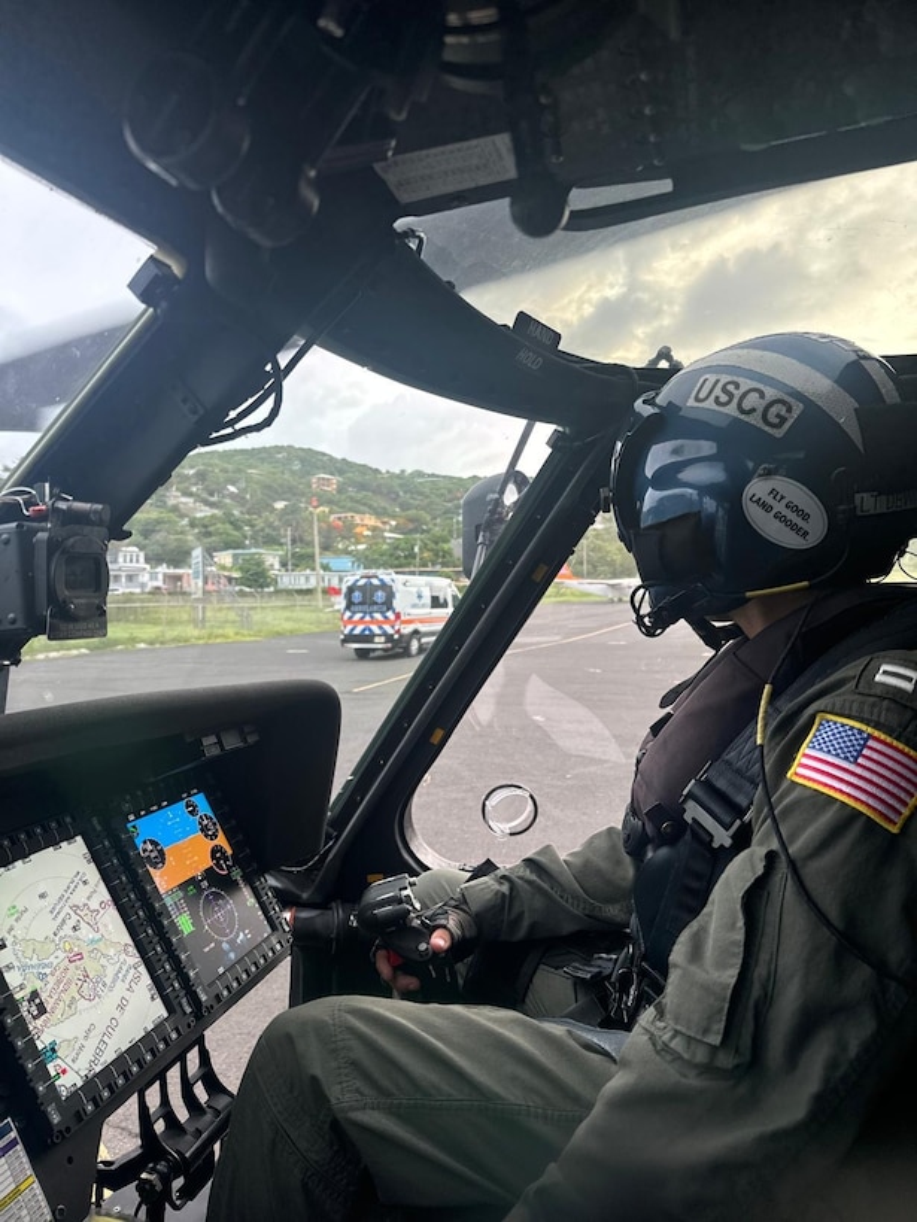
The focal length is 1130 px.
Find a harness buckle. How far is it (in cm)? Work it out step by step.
Pixel: (713, 811)
Edge pixels: (689, 784), (735, 836)
Size in pixels = sqrt((735 - 689)^2 + (836 - 784)^2) = 69 px
Actual size ≈ 6.4 cm
Depth = focal length * actual size / size in pixels = 1130 * 6.4 / 69 = 104.8 cm
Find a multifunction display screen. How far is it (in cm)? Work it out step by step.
Pixel: (200, 884)
Edge pixels: (164, 806), (234, 961)
Size in pixels = sqrt((234 - 164)^2 + (961 - 806)^2) = 170 px
Actual size ≈ 17.6 cm
Depth = focal length * actual size / size in pixels = 1130 * 17.6 / 170 = 117.0 cm
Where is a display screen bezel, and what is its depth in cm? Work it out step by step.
Pixel: (161, 909)
Edge pixels: (164, 781), (236, 990)
Size in pixels = sqrt((236 - 164)^2 + (990 - 781)^2) = 221 px
Actual size ≈ 22.7 cm
Depth = focal length * actual size / size in pixels = 1130 * 22.7 / 221 = 116.1 cm
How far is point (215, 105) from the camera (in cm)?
71.7
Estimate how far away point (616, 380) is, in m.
1.493
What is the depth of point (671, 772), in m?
1.142
